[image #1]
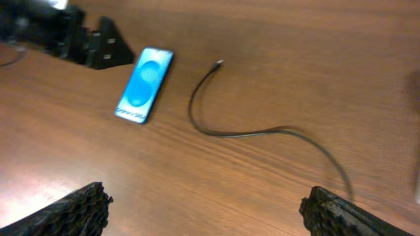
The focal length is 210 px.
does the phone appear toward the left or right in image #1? Left
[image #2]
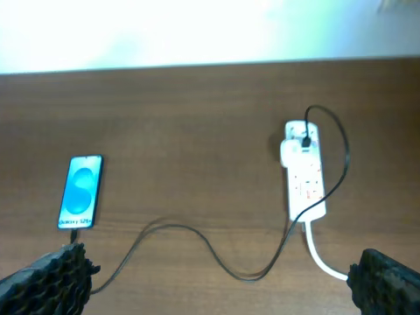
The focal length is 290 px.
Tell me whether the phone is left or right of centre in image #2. Left
